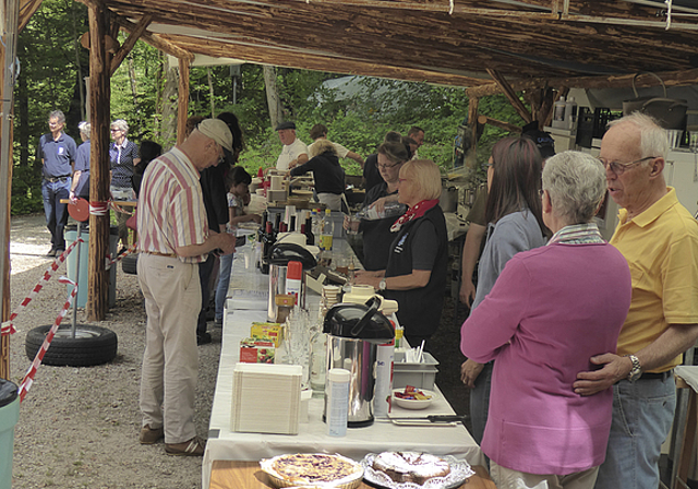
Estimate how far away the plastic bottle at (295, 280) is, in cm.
353.1
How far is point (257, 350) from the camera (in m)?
2.785
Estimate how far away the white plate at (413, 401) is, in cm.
265.2
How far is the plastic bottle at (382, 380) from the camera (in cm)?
253.1
